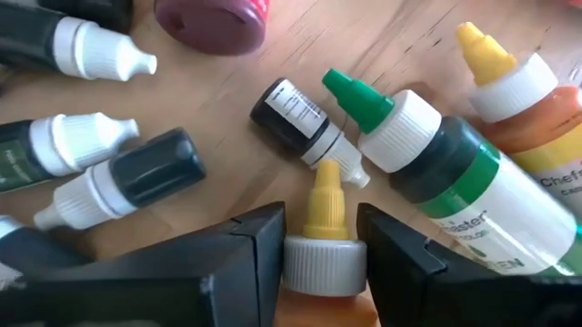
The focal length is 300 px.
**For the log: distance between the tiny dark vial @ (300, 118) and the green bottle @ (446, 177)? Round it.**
0.05 m

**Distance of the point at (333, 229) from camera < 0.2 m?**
Yep

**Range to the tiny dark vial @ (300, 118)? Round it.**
0.09 m

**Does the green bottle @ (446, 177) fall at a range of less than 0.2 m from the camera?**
Yep

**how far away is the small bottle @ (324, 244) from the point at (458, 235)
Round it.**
0.05 m

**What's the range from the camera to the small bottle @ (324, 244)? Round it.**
0.08 m

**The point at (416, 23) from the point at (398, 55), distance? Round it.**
0.02 m

